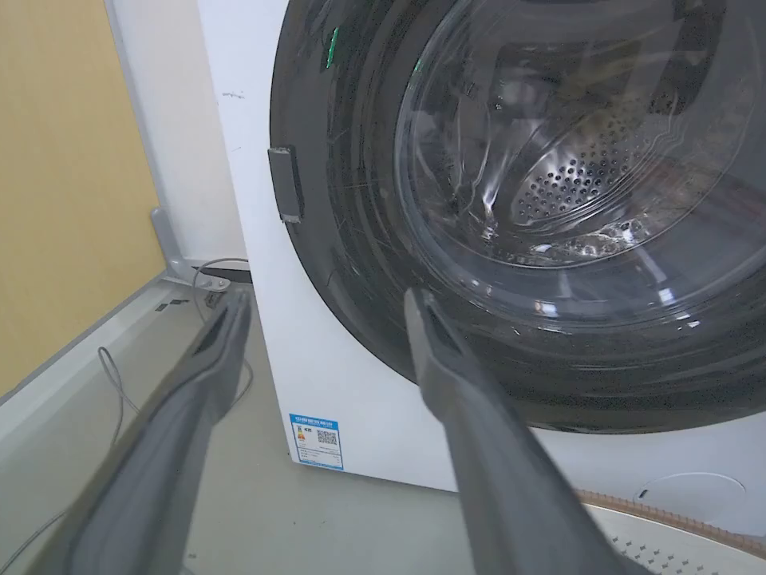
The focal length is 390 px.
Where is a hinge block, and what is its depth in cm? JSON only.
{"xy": [286, 184], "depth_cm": 31.2}
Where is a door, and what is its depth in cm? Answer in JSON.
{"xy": [348, 239], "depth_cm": 34.1}
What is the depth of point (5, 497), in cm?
61.1
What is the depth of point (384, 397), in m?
0.458
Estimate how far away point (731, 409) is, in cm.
30.4
